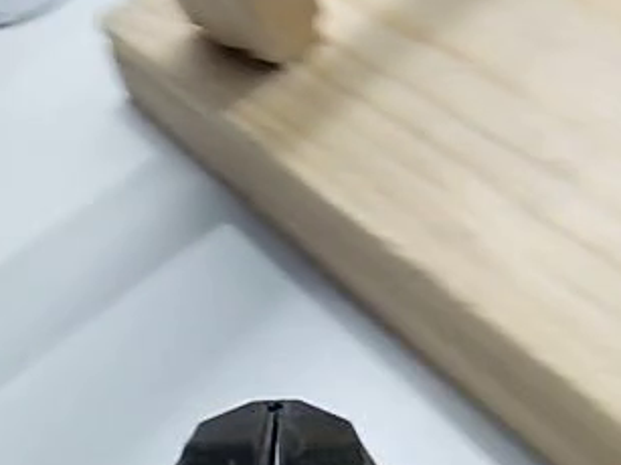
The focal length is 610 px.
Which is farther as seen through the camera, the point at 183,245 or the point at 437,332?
the point at 183,245

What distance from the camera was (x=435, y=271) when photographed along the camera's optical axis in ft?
0.37

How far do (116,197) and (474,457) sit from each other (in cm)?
12.3

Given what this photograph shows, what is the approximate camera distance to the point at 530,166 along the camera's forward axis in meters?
0.13

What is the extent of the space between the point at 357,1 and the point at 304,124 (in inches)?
1.75

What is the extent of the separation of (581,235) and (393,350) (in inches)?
1.59

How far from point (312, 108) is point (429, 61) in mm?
28

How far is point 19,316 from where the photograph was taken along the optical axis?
0.16 metres

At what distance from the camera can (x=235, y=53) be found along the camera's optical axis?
0.17 meters

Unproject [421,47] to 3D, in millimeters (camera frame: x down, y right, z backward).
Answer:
(-41, 25, -157)

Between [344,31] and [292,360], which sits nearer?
[292,360]

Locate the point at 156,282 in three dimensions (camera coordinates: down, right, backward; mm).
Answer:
(12, -39, -153)

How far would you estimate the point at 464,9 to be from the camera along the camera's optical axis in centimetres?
16.3

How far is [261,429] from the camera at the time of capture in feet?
0.26

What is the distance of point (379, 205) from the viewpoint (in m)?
0.13

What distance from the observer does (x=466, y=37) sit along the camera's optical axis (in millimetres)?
156

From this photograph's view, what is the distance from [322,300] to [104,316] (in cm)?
5.5

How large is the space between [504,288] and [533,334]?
0.034 feet

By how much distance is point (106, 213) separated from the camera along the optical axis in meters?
0.18

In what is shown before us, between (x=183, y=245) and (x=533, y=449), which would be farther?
(x=183, y=245)

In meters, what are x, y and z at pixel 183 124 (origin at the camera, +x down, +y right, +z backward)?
(-0.029, -0.035, -0.178)
